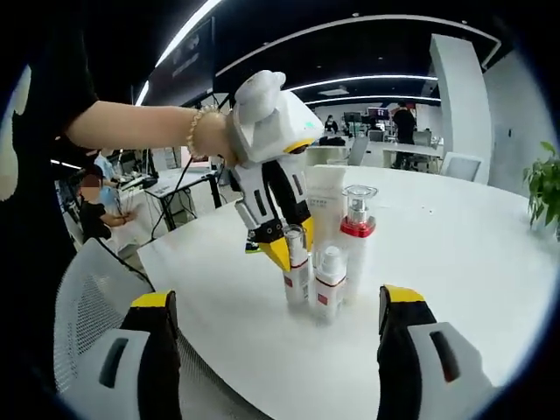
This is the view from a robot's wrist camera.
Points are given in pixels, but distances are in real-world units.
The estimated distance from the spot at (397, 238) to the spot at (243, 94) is 0.41 m.
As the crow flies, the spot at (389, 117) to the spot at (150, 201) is 5.48 m.
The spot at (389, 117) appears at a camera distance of 3.89 m.
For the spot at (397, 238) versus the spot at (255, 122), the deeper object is the spot at (397, 238).
